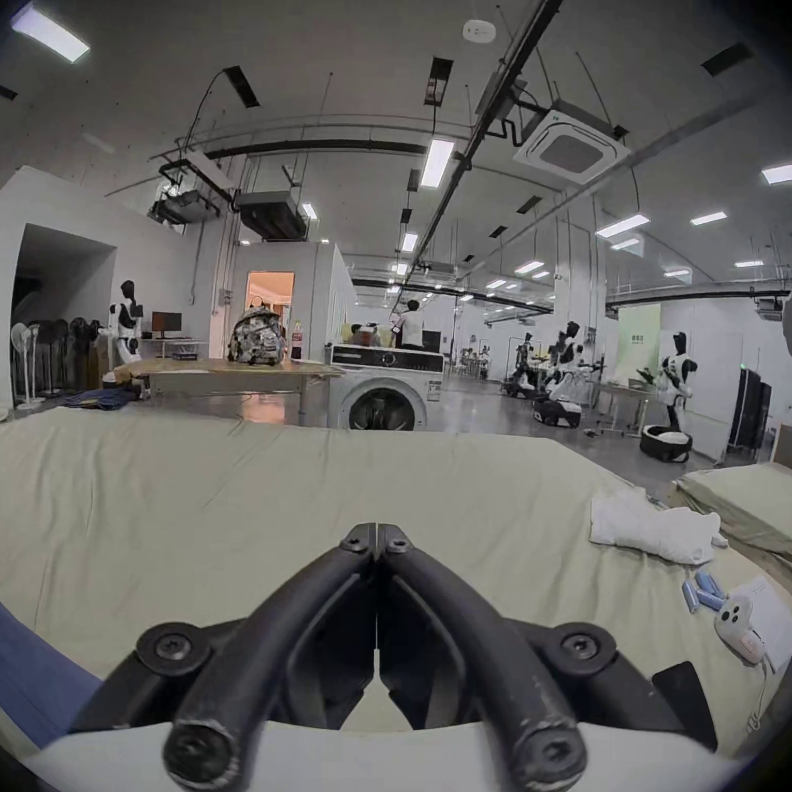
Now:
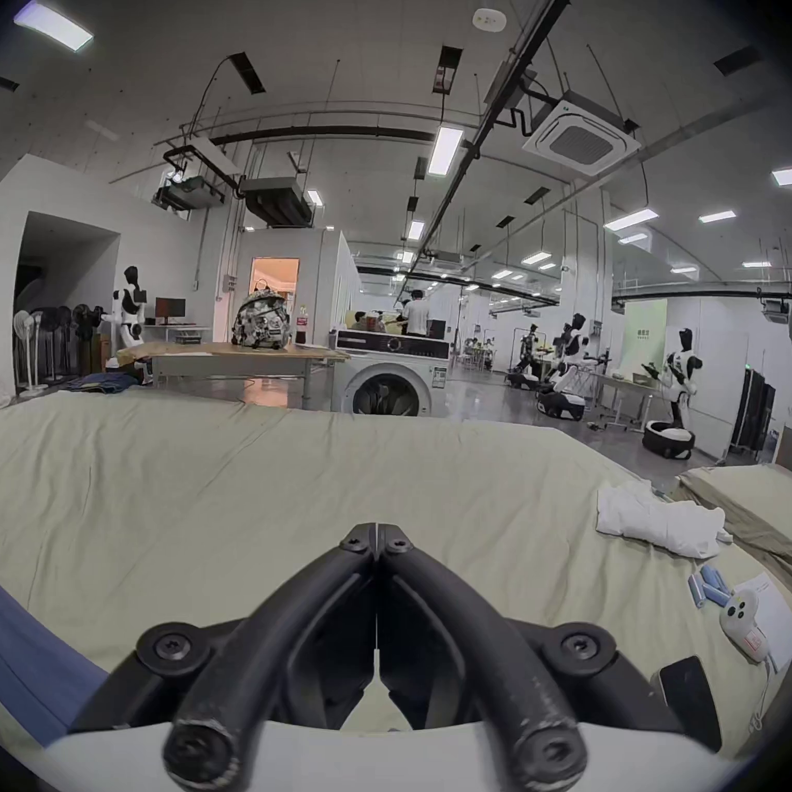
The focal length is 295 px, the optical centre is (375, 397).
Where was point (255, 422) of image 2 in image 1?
[253, 439]
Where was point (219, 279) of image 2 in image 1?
[215, 293]
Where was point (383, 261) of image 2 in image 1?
[377, 273]
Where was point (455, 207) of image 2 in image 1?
[448, 219]
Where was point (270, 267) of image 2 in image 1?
[265, 280]
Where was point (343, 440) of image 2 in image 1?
[339, 456]
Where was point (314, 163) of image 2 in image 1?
[308, 176]
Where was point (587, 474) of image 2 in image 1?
[581, 483]
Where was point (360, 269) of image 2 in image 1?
[355, 281]
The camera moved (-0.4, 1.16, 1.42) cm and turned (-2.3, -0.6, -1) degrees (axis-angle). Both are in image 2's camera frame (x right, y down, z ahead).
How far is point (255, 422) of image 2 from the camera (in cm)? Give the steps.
Match in image 1: (253, 439)
Lens distortion: small
With the camera's turn undone = (253, 439) rotated by (2.3, 0.6, 1) degrees = (257, 425)
Disparity in y = 425 - 422 = 3 px, too small to triangulate
Depth: about 79.0 cm
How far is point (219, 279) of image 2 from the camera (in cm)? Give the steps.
Match in image 1: (215, 293)
Lens distortion: too large to triangulate
Depth: about 537.0 cm
